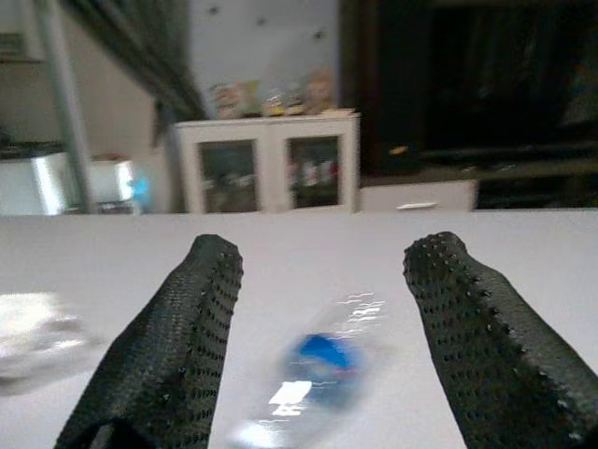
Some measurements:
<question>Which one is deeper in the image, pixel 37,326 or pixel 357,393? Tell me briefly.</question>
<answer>Pixel 37,326, by depth.</answer>
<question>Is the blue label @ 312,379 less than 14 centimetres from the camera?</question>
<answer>nope</answer>
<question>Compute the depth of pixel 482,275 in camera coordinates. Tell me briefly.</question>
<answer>7.5 centimetres.</answer>
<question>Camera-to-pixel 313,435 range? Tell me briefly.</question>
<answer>Maybe 24.1 centimetres.</answer>
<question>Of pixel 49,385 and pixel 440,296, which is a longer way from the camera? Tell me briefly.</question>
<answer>Pixel 49,385 is farther.</answer>
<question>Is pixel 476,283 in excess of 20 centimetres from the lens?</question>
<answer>nope</answer>
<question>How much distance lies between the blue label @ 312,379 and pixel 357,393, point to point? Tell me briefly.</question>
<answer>The distance is about 5.1 centimetres.</answer>
